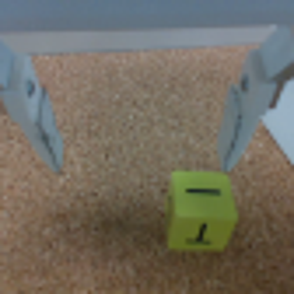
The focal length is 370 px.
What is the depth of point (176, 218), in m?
0.200
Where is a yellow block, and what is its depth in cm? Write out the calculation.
Location: (201, 211)
Edges: (203, 173), (203, 250)
Apparent span = 250 - 173 = 77 px
Actual span ≈ 4.5 cm
Distance from the camera = focal length * actual span / apparent span = 370 * 4.5 / 77 = 21.6 cm
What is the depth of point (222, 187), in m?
0.216
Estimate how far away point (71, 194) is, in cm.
24.7
